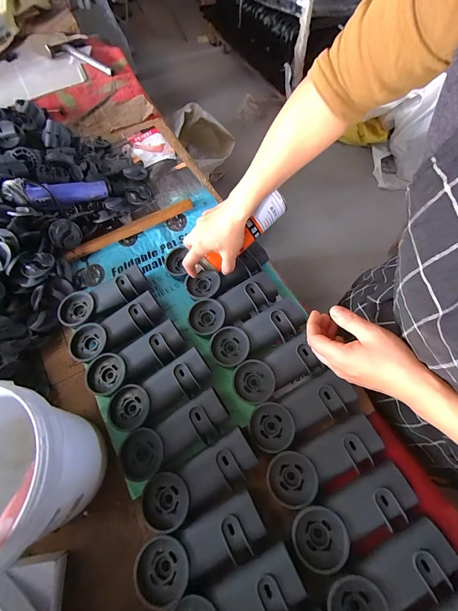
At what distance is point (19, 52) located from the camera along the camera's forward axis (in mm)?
1009

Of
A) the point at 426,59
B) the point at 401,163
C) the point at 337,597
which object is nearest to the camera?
the point at 426,59

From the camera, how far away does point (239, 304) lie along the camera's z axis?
1.580 ft

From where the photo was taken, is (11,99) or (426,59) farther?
(11,99)

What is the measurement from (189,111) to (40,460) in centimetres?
140.6

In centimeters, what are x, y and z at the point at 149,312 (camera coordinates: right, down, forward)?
(-13.8, 1.3, 47.4)

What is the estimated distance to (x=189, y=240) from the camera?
452mm

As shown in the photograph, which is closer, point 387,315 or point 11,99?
point 387,315

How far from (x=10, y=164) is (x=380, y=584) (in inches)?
37.17

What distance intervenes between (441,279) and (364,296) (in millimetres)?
238

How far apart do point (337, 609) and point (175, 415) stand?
28.8 cm

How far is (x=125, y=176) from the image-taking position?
67.4 centimetres

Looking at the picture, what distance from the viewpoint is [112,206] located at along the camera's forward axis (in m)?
0.619

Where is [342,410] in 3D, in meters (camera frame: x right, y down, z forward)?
(0.162, 0.149, 0.390)

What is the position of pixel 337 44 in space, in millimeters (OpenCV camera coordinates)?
(108, -260, 273)

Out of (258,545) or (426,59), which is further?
(258,545)

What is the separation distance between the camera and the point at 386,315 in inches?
14.10

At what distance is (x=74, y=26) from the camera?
1097 millimetres

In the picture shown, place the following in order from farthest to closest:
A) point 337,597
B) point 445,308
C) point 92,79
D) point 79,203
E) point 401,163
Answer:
1. point 401,163
2. point 92,79
3. point 79,203
4. point 337,597
5. point 445,308

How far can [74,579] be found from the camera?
1.169 feet

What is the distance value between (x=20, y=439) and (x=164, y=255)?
15.36 inches

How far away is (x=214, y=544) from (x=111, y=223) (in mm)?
601

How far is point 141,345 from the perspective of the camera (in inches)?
17.75
